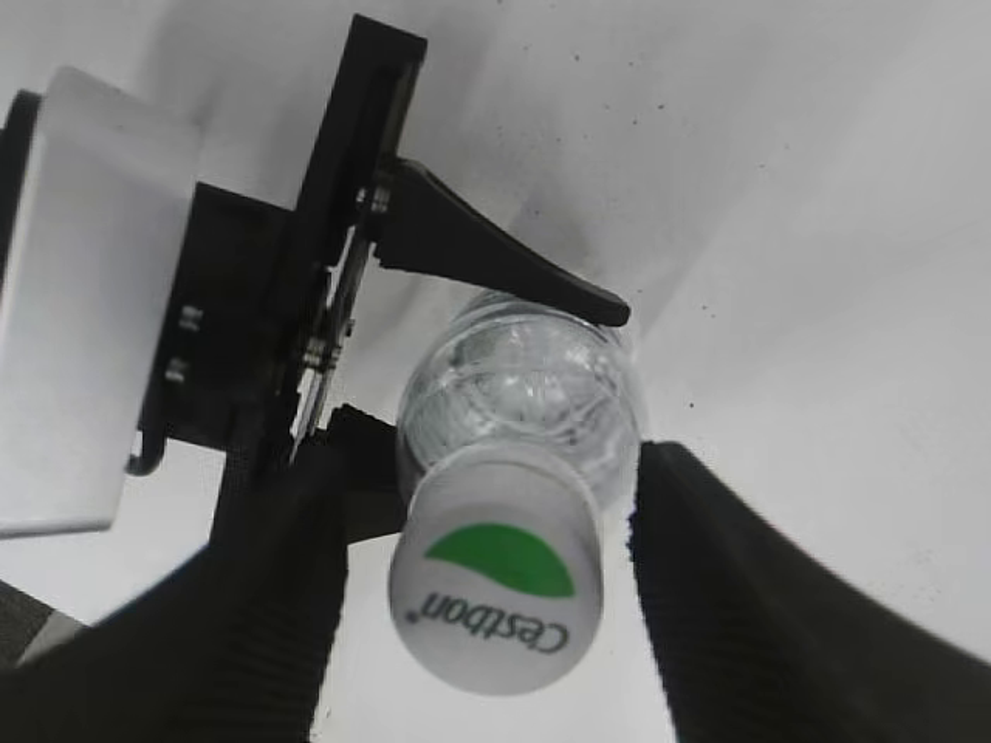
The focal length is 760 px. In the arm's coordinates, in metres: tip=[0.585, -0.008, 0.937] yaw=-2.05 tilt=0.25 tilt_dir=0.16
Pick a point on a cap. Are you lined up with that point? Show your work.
Cap: pixel (491, 575)
Spot straight below the gripper: (491, 502)
Gap right in the image ≈ 0.002 m
Gap up in the image ≈ -0.002 m
Image right, in the arm's axes = (cos(yaw), sin(yaw)) = (cos(-2.05), sin(-2.05)) = (-0.461, -0.887)
Image up, in the arm's axes = (-sin(yaw), cos(yaw)) = (0.887, -0.461)
Move = gap right × image right + gap up × image up = 0.002 × (-0.461, -0.887) + (-0.002) × (0.887, -0.461) = (-0.003, -0.001) m
Goal = tip + move = (0.585, -0.008) + (-0.003, -0.001) = (0.582, -0.009) m
Length of the move = √((-0.003)² + (-0.001)²) = 0.003 m
Lined up (within 0.02 m)? 0.003 < 0.02, so yes
